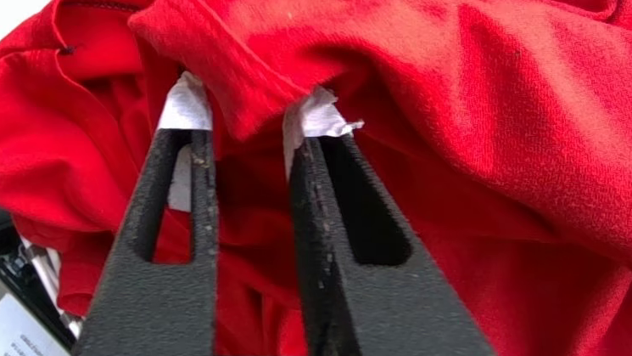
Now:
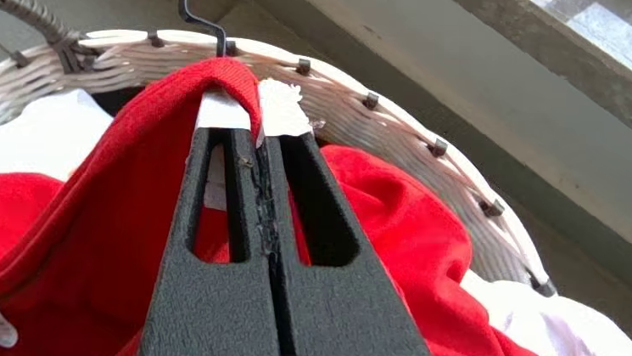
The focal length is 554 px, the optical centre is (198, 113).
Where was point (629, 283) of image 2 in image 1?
out of view
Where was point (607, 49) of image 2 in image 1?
out of view
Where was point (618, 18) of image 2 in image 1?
out of view
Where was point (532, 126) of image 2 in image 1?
out of view
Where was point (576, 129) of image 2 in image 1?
out of view
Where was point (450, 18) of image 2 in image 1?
out of view
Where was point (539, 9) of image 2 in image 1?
out of view
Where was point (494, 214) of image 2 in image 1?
out of view
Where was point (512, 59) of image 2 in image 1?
out of view
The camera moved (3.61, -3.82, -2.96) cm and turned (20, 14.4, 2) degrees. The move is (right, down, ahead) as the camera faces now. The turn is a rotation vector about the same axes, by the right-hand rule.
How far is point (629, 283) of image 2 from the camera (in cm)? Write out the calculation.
In image 1: out of view, so can't triangulate
Depth by eye ≈ 54.5 cm
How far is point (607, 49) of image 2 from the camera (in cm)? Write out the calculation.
In image 1: out of view, so can't triangulate
Depth by eye ≈ 35.8 cm
